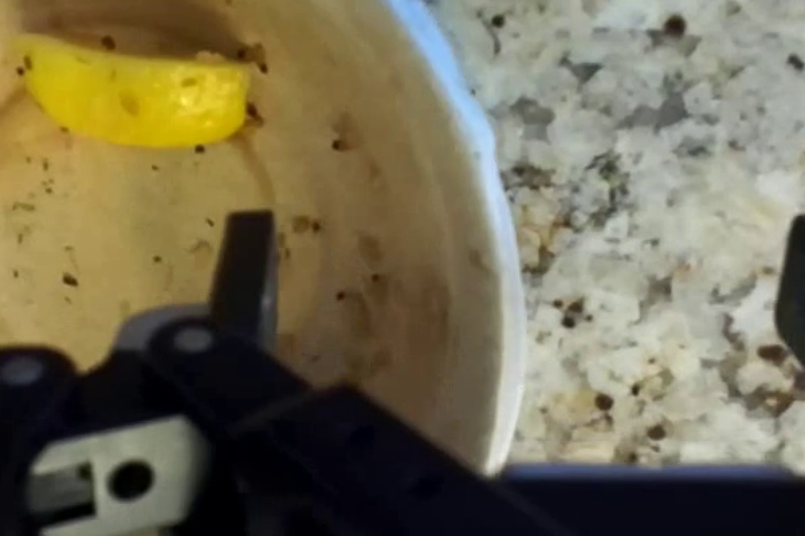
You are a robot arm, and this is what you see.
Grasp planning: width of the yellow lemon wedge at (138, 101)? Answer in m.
0.021

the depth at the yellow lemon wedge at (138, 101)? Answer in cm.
21.9

